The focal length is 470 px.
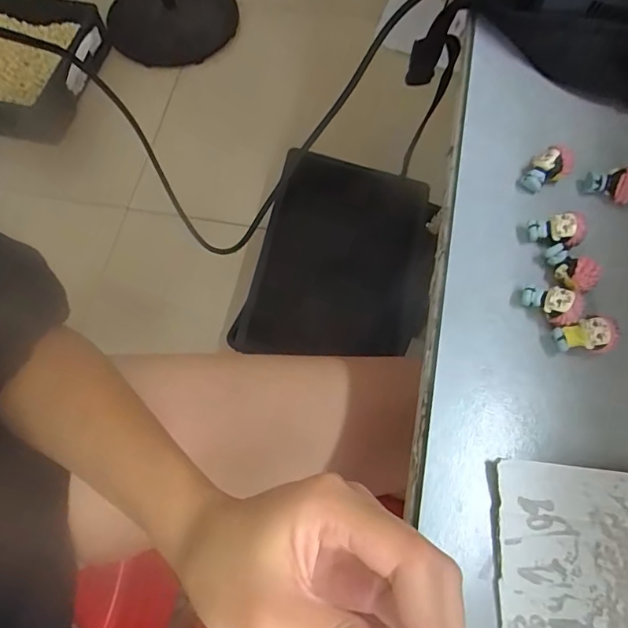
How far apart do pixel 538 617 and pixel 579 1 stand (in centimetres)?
34.1

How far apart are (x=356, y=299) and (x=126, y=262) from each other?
1.933ft

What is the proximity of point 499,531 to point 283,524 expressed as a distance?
0.103m

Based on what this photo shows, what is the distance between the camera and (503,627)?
200mm

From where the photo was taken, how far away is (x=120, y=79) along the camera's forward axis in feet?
4.347

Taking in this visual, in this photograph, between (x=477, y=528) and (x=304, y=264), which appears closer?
(x=477, y=528)

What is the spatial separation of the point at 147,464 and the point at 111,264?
1060mm

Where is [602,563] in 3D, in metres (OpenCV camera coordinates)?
(0.129, 0.111, 0.210)

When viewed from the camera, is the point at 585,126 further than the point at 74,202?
No

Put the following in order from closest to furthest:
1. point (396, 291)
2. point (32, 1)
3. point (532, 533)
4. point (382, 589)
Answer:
point (382, 589) < point (532, 533) < point (396, 291) < point (32, 1)

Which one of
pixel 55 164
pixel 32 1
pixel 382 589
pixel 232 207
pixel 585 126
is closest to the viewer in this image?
pixel 382 589

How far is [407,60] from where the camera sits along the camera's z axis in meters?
0.448

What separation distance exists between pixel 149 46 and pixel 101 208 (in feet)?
2.238

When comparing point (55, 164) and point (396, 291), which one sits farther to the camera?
point (55, 164)

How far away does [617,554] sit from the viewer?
211 mm

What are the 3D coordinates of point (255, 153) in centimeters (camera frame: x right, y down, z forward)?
(-23.3, -63.4, 186.6)

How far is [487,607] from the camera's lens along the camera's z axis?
0.205 meters

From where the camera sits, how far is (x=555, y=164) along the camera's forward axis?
26.9cm

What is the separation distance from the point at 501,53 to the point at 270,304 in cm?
82.2

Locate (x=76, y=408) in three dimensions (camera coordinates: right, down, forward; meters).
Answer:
(-0.141, 0.056, 0.279)

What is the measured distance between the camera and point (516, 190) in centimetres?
28.6

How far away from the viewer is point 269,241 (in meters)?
1.030

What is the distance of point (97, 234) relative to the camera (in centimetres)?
118.6
